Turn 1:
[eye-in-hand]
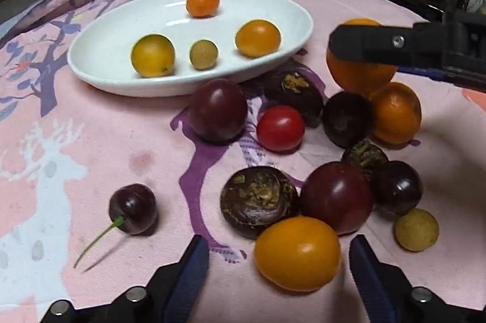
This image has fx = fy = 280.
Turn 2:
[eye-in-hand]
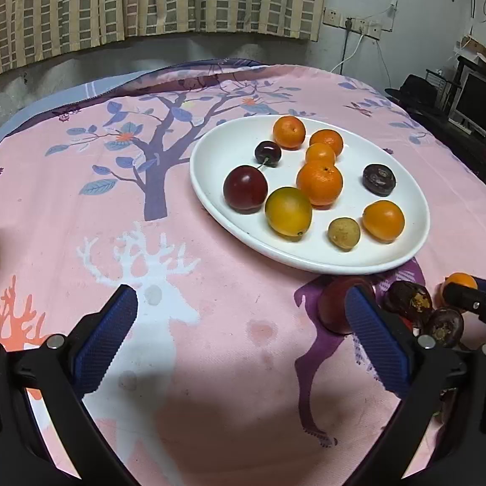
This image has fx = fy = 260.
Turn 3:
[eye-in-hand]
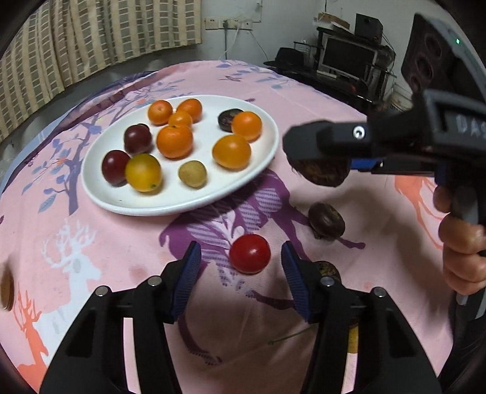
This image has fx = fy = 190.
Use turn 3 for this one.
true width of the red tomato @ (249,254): 3.1 centimeters
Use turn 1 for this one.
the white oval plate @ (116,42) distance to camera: 25.1 centimeters
